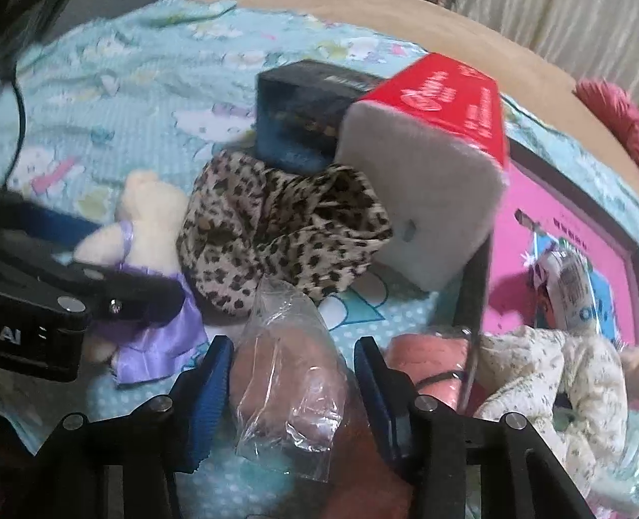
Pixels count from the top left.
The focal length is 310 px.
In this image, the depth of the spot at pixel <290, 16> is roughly 45.1 cm.
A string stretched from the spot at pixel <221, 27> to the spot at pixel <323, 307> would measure 50.3 cm.
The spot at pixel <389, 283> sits 16.7 cm from the camera.
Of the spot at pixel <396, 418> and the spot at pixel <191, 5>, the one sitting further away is the spot at pixel <191, 5>.
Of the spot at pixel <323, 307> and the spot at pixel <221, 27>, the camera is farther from the spot at pixel <221, 27>.
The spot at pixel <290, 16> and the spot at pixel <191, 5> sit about 21.7 cm from each other.
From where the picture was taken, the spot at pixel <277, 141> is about 19.4 cm away.
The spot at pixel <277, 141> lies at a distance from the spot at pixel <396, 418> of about 17.7 cm.
